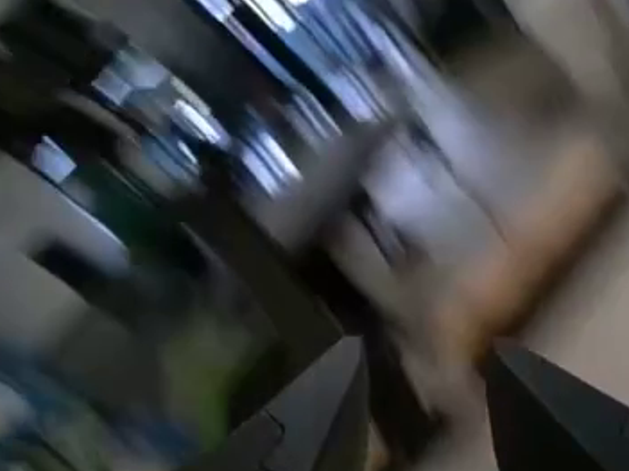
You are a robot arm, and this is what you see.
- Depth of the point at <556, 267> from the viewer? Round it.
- Depth: 26 inches.
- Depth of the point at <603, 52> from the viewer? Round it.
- 102 inches or so.
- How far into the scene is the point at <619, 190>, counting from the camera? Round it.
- It's 26 inches away.
